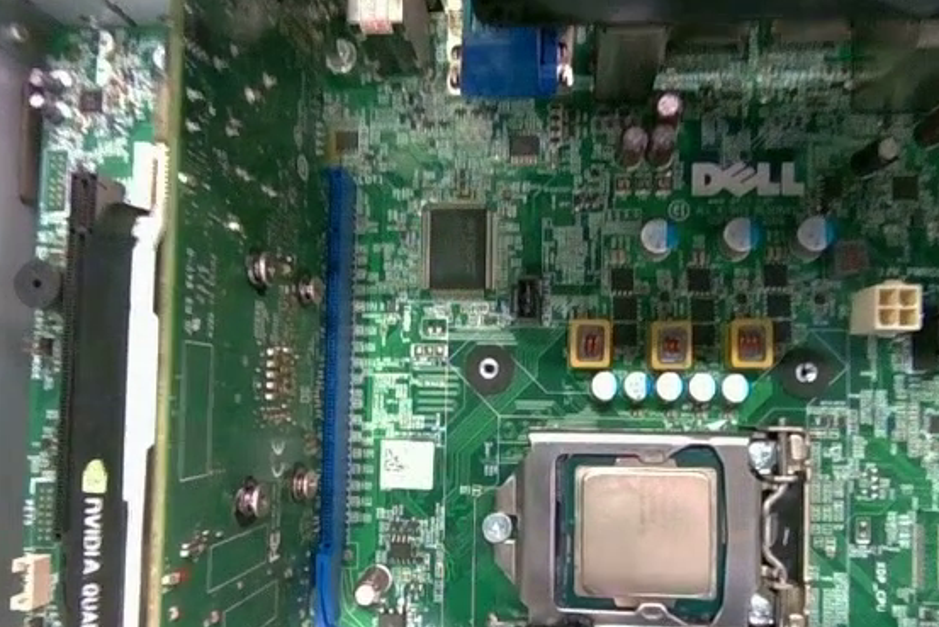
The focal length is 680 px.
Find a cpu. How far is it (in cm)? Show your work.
Pixel: (647, 529)
Edge pixels: (576, 536), (717, 536)
Apparent size = 717 - 576 = 141 px
Actual size ≈ 3.2 cm
Distance = focal length × actual size / apparent size = 680 × 3.2 / 141 = 15.4 cm
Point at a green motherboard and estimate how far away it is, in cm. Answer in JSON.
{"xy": [477, 162], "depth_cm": 16.7}
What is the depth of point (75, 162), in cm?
17.3
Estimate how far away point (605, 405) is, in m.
0.161
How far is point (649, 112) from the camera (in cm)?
16.4
